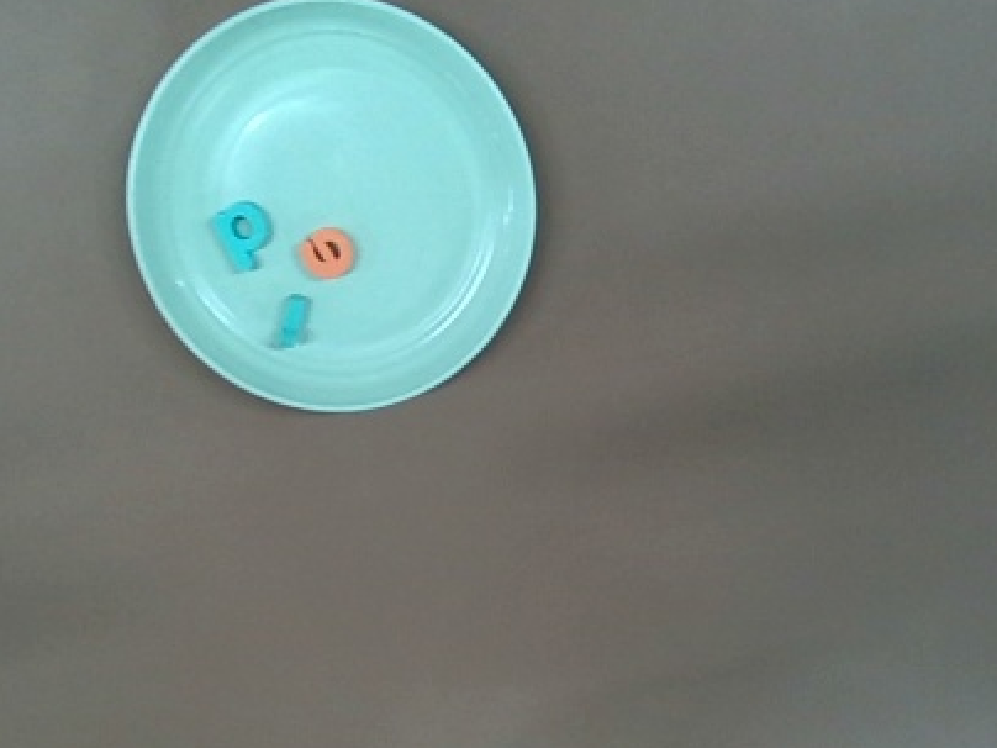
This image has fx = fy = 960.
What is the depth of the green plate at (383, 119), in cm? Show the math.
True span ~ 19.8 cm
Edges: (127, 202), (536, 202)
Span in pixels = 536 - 127 = 409 px
Depth = focal length * true span / span in pixels = 960 * 19.8 / 409 = 46.5 cm
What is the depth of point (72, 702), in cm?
58.9
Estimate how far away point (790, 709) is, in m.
0.611
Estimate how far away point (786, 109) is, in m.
0.479
